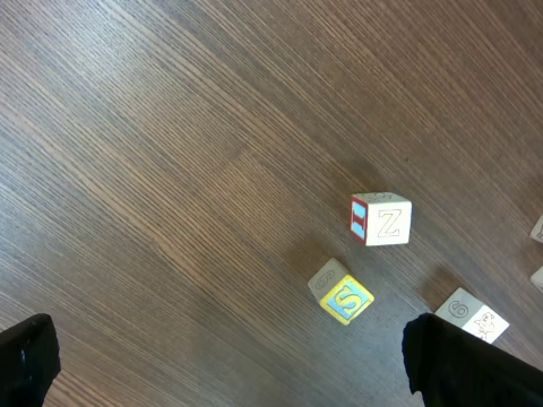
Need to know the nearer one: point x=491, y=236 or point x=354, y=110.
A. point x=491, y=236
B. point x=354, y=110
B.
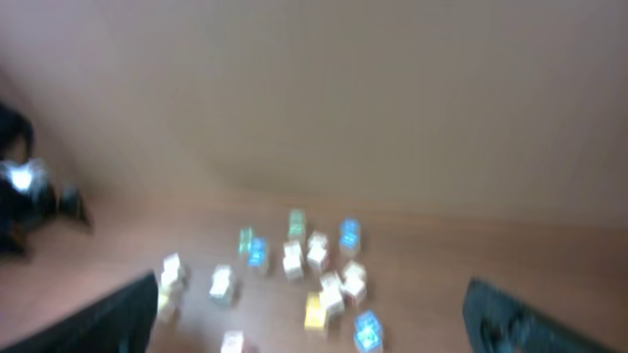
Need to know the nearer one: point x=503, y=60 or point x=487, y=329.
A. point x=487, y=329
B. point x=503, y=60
A.
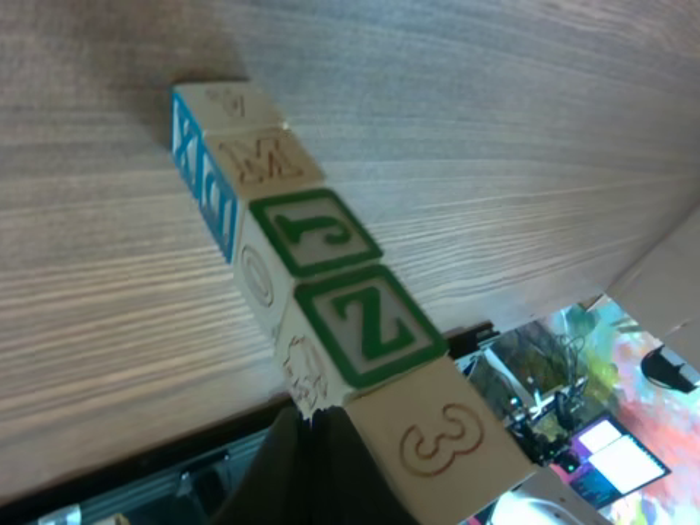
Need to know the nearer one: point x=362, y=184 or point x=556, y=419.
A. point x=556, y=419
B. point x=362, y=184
B.
